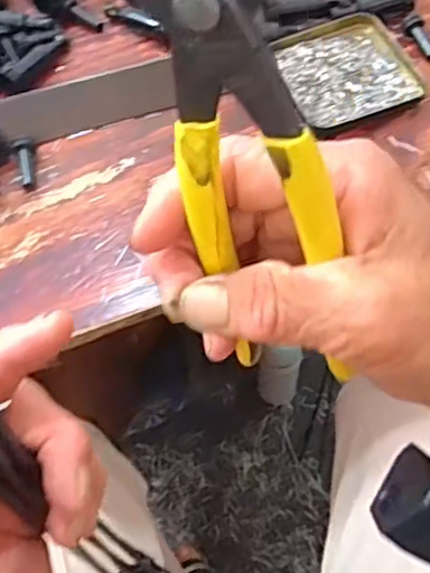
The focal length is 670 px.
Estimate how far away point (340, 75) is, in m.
0.50
